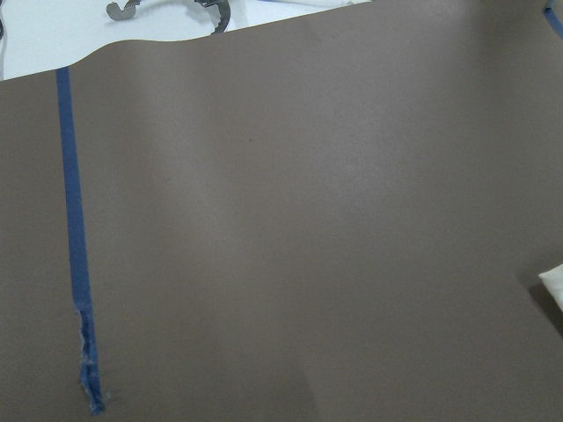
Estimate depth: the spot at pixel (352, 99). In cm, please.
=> The camera is 30.4cm from the spot at pixel (352, 99).
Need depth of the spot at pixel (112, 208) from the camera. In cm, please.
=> Depth: 25.9cm.
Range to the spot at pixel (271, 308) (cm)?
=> Roughly 22.8cm from the viewpoint.
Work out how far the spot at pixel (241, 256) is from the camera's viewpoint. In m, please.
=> About 0.243m.
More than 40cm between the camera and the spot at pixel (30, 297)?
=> no
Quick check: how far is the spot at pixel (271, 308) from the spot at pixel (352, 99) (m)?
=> Around 0.168m, point to point.
